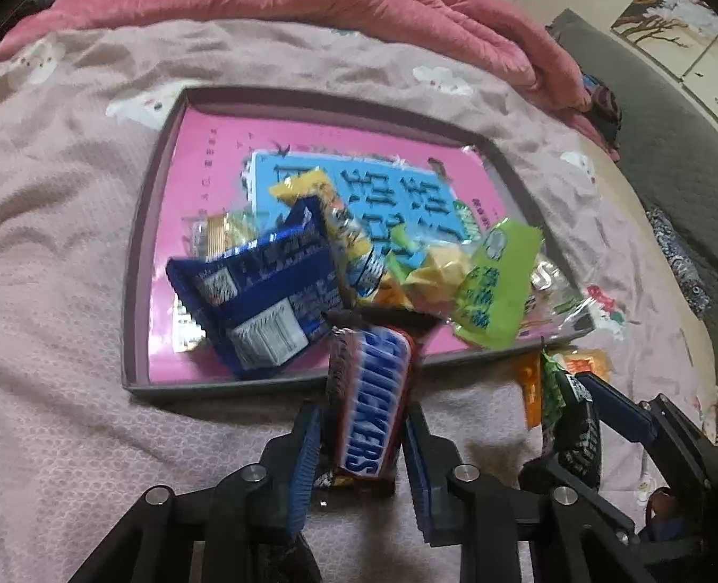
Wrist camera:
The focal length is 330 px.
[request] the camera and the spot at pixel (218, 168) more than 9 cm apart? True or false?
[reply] True
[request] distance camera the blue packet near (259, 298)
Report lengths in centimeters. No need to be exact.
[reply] 12 cm
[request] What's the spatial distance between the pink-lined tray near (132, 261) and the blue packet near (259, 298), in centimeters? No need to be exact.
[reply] 7 cm
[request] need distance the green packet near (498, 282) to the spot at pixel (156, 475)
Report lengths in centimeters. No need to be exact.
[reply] 20 cm
